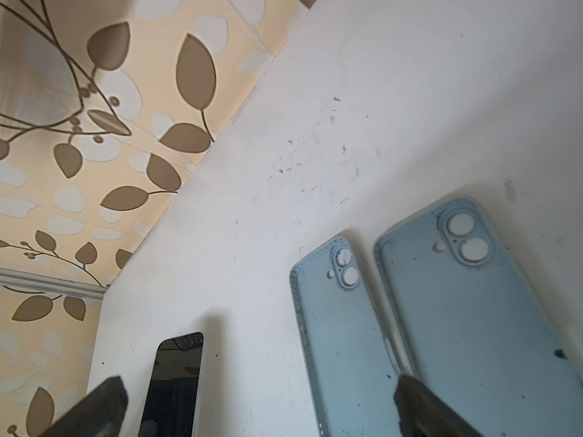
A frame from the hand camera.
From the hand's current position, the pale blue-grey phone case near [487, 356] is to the right.
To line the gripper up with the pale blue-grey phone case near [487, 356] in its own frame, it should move 13 centimeters to the right and 4 centimeters down.
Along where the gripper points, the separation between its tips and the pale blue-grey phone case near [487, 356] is 5 centimeters.
